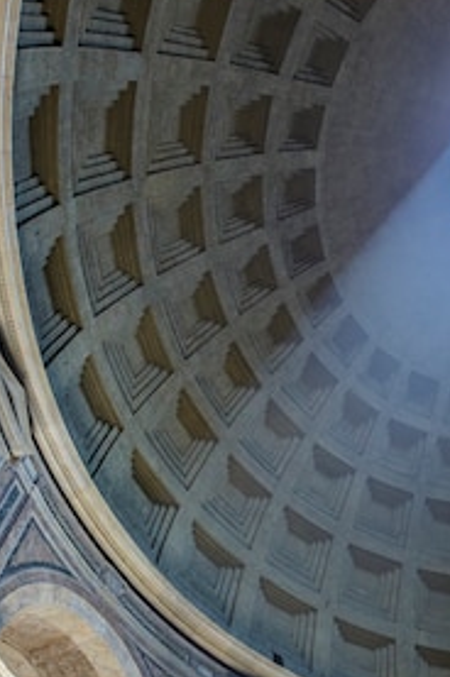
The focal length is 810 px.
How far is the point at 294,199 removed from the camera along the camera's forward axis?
60.7 feet

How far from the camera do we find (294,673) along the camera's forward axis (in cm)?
1552

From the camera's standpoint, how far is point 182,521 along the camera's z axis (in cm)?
1634

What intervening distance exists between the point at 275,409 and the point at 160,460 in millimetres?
3528

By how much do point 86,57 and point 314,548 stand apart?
11.4 meters

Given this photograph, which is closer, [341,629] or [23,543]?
[23,543]

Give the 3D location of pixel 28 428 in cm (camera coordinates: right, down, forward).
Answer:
(-291, 136, 1192)

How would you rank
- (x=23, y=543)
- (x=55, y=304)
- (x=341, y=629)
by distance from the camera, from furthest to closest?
(x=341, y=629) > (x=55, y=304) > (x=23, y=543)

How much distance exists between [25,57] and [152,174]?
3689 mm

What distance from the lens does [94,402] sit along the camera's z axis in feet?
49.6

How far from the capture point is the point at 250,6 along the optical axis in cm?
1550

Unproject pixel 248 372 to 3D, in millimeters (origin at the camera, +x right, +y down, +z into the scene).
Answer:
(519, 817, 18067)

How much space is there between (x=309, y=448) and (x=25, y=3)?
11068 mm

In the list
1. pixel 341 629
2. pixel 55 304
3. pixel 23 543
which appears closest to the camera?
pixel 23 543

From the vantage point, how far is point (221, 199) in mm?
17011

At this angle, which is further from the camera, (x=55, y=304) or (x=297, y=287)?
(x=297, y=287)

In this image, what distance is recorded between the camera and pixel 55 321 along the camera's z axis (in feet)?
46.2

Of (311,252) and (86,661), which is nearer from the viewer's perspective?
(86,661)

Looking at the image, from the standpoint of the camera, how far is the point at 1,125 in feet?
34.9

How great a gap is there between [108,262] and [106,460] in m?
3.60

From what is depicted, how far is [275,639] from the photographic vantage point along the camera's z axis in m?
16.7

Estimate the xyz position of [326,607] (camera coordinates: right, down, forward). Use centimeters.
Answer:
(234, 617, 1774)

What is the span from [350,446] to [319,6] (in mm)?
9451
